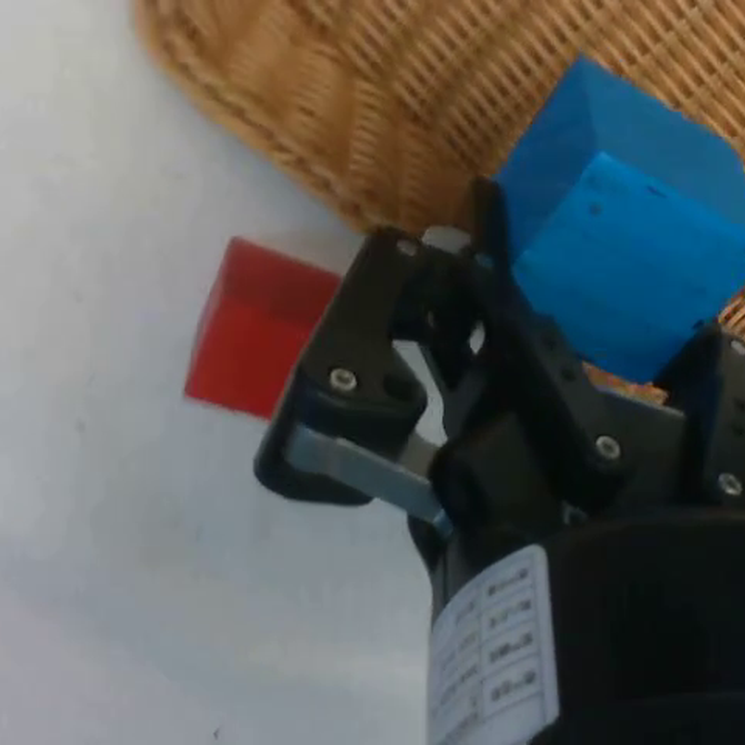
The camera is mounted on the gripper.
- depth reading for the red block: 36.0 centimetres
